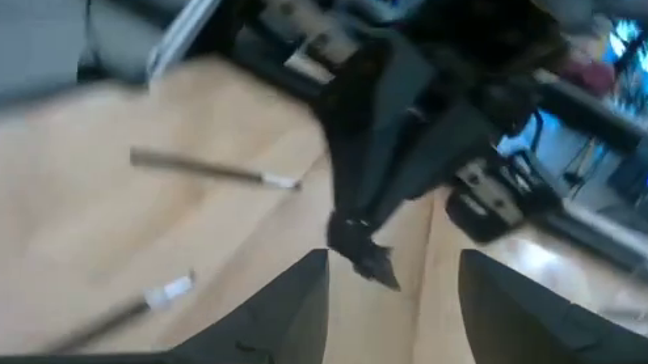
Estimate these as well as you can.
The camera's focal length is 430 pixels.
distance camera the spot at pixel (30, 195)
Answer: 27.1 centimeters
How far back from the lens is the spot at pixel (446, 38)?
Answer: 19.6 centimeters
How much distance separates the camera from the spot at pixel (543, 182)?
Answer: 20.5 centimeters
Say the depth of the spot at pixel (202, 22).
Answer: 51.5 centimeters
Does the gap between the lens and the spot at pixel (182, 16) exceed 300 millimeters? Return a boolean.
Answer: True
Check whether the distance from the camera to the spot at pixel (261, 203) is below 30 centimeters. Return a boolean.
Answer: False
